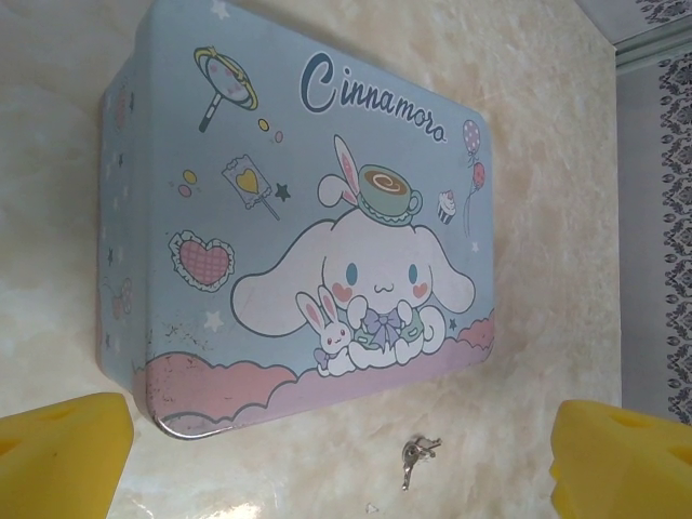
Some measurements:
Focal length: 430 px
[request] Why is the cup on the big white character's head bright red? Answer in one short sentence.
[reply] The cup on its head is actually green, not red.
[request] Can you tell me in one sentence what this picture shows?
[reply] A light-blue Cinnamoroll-style cartoon tin lies on a beige marbled surface near a small metal key-like item, with yellow gripper fingers at the lower corners.
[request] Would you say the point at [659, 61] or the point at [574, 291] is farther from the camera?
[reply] the point at [659, 61]
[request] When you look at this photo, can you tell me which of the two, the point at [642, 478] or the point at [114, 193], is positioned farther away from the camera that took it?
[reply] the point at [114, 193]
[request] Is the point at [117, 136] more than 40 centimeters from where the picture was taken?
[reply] no
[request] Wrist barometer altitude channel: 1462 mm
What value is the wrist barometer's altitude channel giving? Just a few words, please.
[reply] 1462 mm
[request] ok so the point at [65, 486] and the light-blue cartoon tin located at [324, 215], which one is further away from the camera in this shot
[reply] the light-blue cartoon tin located at [324, 215]
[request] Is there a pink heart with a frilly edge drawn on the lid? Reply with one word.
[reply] Yes
